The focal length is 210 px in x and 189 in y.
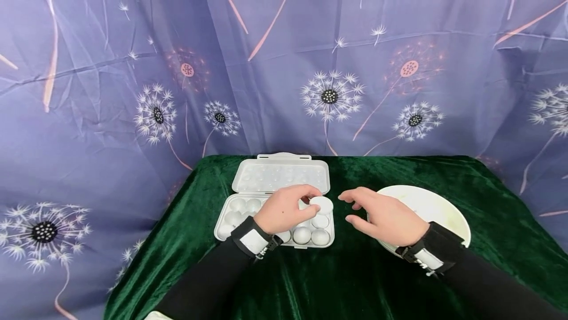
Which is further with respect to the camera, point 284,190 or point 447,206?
point 447,206

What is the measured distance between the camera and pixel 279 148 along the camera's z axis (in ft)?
2.572

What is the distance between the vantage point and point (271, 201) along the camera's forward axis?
398mm

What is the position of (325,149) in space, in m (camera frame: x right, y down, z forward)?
(0.159, -0.041, 0.757)

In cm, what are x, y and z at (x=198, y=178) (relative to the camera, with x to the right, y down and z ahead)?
(-29.5, 7.3, 75.6)

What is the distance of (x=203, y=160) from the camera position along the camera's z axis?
82.2 cm

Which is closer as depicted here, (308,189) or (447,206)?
(308,189)

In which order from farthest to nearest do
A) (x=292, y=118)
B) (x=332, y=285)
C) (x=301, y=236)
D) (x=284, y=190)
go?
(x=292, y=118)
(x=301, y=236)
(x=332, y=285)
(x=284, y=190)

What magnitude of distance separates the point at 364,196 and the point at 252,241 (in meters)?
0.216

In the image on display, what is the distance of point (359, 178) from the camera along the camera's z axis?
68.3 centimetres

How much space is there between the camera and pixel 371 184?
2.160ft

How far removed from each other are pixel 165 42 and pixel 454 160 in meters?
0.968

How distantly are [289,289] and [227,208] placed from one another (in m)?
0.276

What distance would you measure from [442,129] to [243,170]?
0.640m

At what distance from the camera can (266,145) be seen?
0.775m

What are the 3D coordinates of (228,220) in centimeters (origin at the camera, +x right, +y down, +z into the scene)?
(-14.7, 18.4, 58.1)

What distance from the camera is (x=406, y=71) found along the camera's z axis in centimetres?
53.2

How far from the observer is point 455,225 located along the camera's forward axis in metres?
0.454

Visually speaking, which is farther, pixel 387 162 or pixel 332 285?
pixel 387 162

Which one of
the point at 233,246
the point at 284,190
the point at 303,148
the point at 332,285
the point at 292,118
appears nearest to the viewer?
the point at 233,246

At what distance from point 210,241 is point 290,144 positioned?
42.1cm

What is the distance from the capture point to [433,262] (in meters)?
0.311

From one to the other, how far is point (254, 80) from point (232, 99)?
10.5cm
